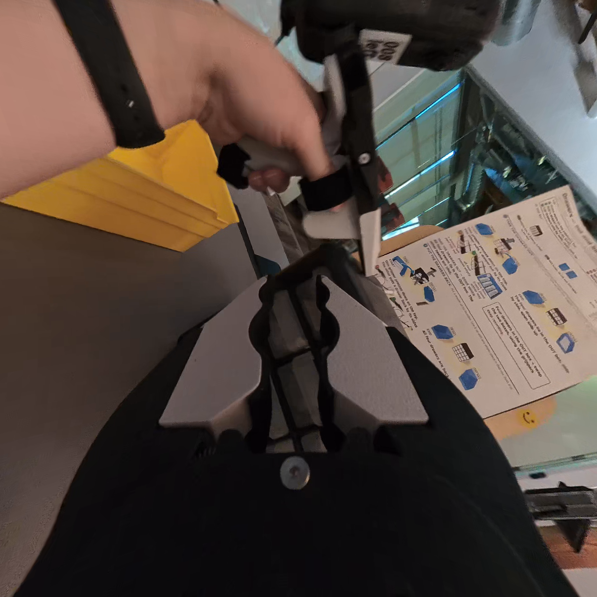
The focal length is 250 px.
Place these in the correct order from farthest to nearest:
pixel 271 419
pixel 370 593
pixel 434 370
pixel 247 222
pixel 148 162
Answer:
pixel 247 222 > pixel 148 162 > pixel 271 419 > pixel 434 370 > pixel 370 593

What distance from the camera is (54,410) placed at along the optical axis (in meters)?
0.180

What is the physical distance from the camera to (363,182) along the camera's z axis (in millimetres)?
173

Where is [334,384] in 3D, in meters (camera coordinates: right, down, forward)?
(0.011, 0.025, 0.073)

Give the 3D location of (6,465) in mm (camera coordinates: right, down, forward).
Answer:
(-177, 101, 152)

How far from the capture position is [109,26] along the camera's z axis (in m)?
0.113

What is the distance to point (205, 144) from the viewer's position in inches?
14.65

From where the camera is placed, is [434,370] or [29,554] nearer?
[434,370]

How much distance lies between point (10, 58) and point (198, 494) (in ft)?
0.576

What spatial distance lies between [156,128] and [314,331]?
6.79 inches

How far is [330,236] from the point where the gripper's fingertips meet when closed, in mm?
69

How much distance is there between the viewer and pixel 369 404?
6.7cm

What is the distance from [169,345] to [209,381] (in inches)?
9.39

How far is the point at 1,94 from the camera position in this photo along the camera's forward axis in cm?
10.4

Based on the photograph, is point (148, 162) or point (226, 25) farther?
point (148, 162)

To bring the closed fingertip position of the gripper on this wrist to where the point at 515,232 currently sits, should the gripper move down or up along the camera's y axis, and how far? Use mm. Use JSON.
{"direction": "up", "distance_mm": 100}

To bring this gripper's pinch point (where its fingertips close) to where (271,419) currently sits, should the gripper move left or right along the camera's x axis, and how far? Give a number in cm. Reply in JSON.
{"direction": "left", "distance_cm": 2.2}

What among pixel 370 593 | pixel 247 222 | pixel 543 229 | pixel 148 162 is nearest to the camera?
pixel 370 593

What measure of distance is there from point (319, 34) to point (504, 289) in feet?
1.388

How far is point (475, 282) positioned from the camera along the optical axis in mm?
403

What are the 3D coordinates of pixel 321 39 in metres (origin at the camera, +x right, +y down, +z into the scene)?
(0.015, -0.164, 0.159)

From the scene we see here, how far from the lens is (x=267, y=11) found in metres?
2.095

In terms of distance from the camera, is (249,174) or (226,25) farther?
(249,174)

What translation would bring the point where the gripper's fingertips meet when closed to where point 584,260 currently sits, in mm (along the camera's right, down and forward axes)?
(474, -50, 260)

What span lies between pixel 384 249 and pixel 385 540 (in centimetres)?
44.7

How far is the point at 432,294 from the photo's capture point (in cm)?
41.0

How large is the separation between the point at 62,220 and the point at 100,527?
308 millimetres
